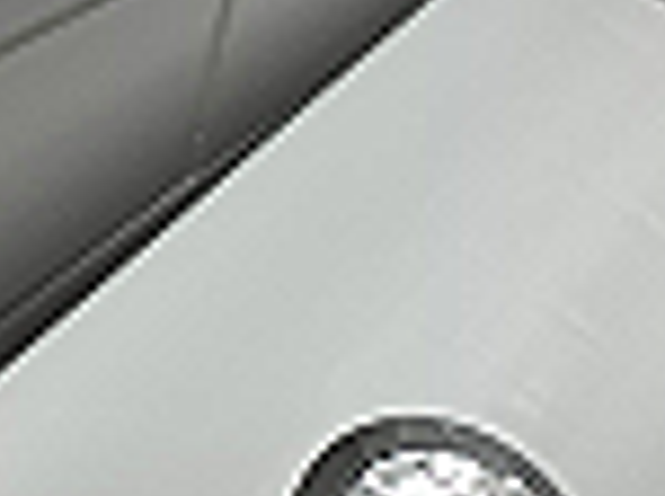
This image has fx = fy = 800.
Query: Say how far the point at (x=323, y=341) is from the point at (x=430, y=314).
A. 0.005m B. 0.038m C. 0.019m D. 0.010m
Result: B
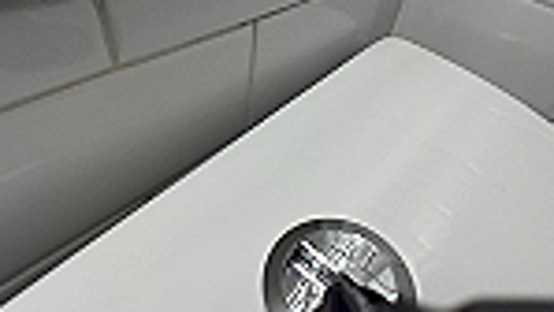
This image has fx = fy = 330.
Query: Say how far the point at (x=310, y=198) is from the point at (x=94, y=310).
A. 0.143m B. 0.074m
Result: A
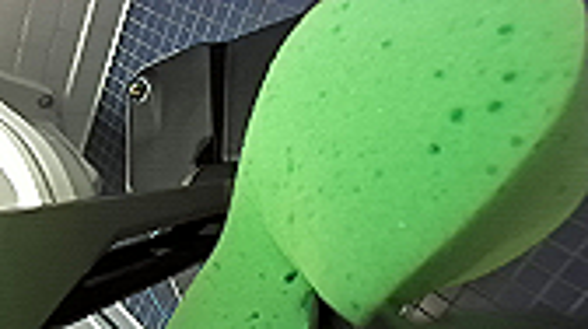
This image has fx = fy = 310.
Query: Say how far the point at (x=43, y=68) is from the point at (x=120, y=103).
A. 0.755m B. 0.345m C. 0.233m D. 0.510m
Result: C
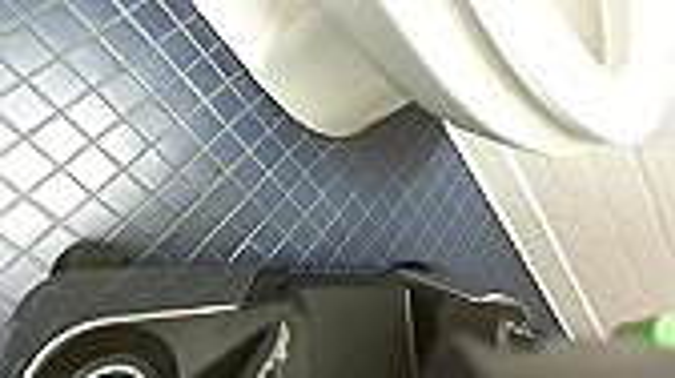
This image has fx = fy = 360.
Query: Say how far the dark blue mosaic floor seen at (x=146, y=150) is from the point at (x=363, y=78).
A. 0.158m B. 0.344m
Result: B
